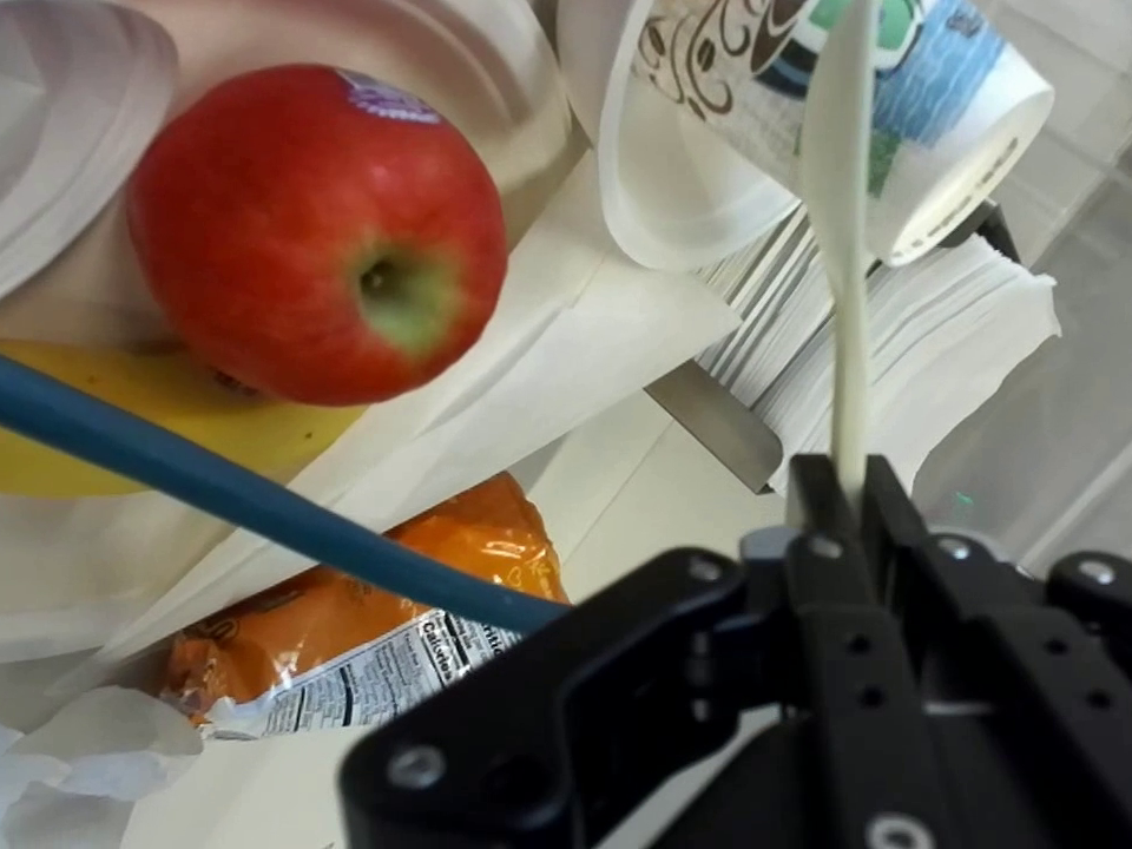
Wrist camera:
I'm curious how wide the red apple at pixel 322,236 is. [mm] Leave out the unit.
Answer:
71
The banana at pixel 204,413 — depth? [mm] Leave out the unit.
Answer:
212
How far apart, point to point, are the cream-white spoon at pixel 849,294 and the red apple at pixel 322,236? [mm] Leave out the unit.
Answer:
99
